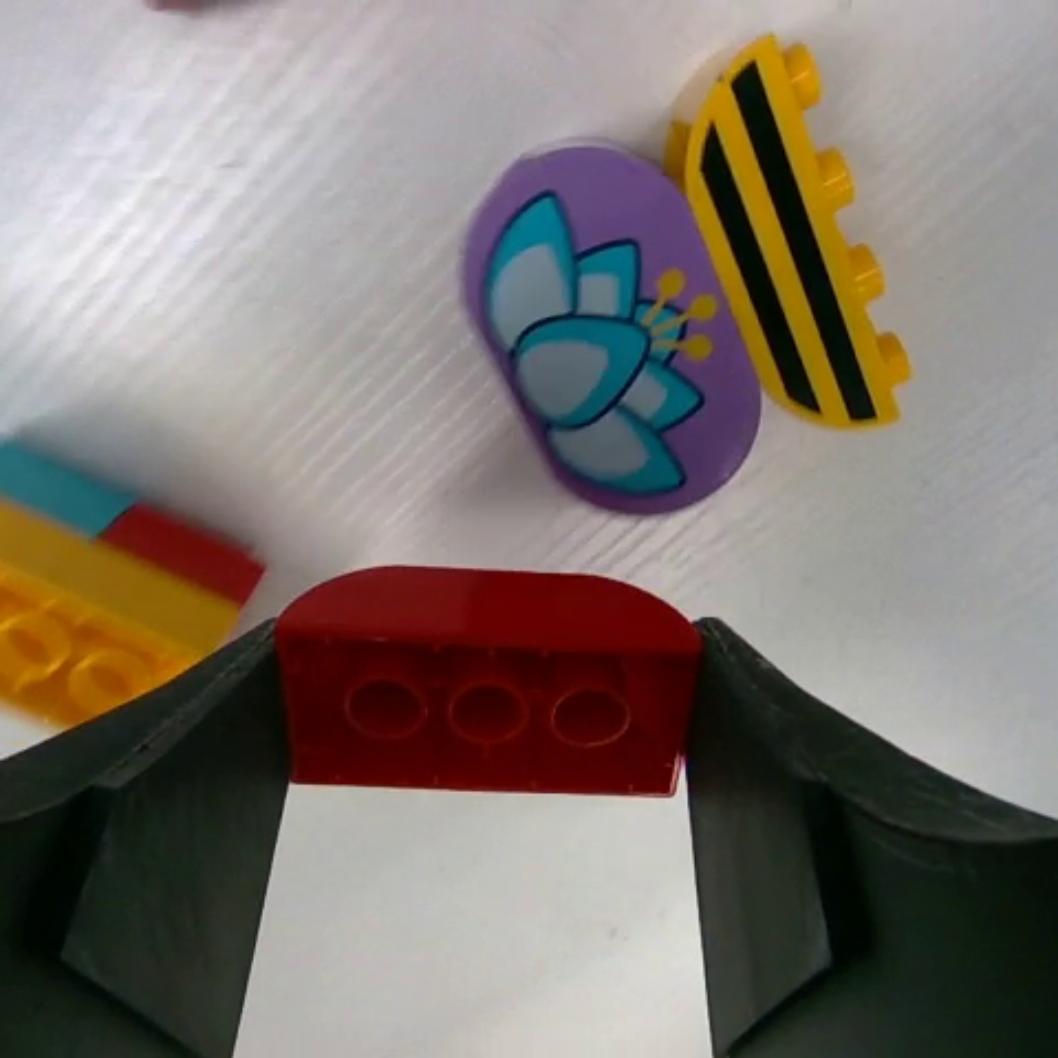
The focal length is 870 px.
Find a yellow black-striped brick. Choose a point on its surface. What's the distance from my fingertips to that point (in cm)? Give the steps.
Where the fingertips would meet: at (479, 640), depth ≈ 14.9 cm
Yellow black-striped brick: at (790, 232), depth ≈ 12.9 cm
Ahead = object depth - fingertip depth = 12.9 - 14.9 = -2.0 cm
Right of the fingertips ≈ 4.7 cm
Down from the fingertips ≈ -6.4 cm
Total distance = √(ahead² + right² + down²) = √((-2.0)² + 4.7² + (-6.4)²) = 8.2 cm
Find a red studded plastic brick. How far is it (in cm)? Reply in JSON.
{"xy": [481, 706], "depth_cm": 12.8}
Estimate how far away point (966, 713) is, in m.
0.206
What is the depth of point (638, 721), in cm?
12.9
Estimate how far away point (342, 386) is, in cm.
17.5
